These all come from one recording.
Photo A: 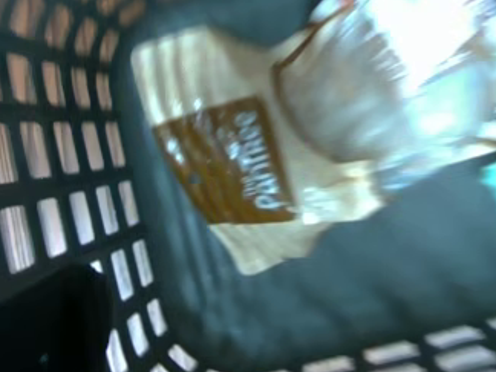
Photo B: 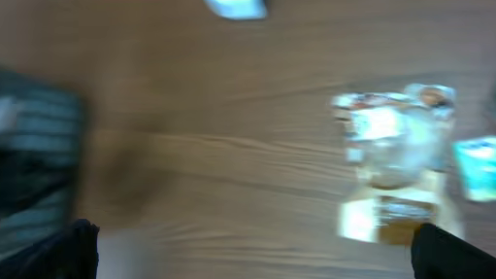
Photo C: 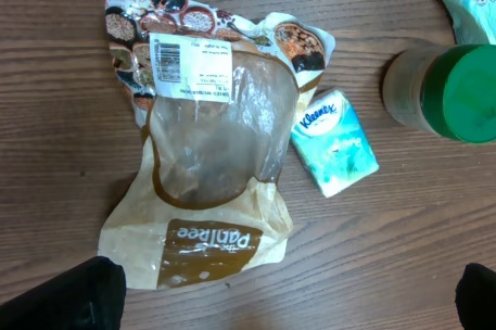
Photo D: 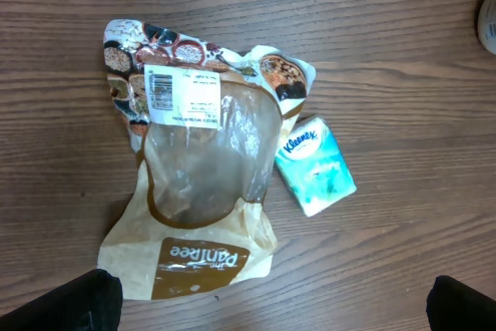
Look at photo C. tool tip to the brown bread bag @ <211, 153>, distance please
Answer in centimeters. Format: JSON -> {"value_cm": 17.2}
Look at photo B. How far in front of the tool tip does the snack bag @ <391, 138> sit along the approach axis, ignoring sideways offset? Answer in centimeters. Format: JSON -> {"value_cm": 29.4}
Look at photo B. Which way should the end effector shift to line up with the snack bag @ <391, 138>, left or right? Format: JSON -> {"value": "right"}
